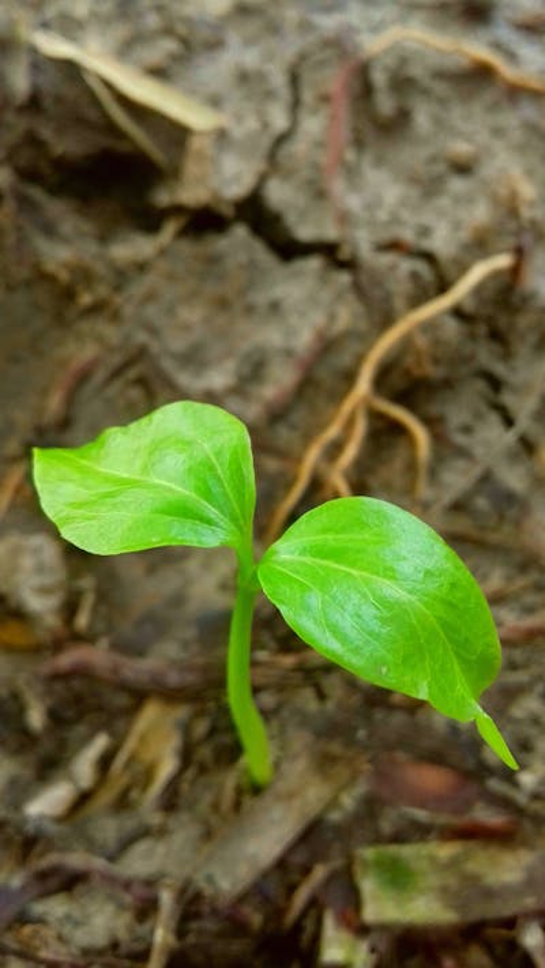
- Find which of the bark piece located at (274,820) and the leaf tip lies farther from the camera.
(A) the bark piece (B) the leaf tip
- A
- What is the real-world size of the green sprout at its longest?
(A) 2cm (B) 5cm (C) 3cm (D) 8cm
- B
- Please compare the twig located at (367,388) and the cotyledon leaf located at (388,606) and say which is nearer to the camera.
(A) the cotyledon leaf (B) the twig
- A
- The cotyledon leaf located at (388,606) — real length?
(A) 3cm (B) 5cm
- A
